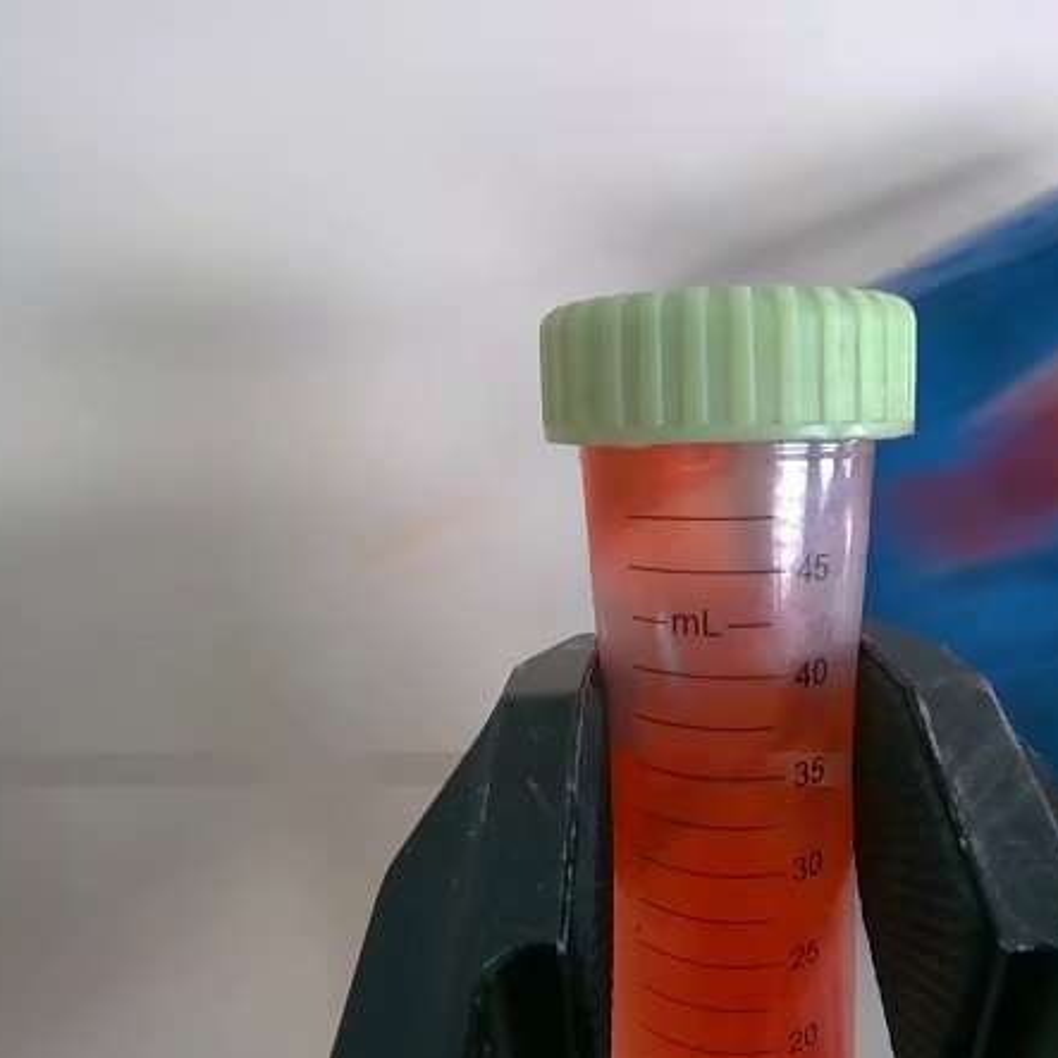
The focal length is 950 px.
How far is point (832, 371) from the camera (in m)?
0.077
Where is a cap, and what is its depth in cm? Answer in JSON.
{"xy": [705, 364], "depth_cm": 7.5}
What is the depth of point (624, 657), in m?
0.086
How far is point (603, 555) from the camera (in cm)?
8.7
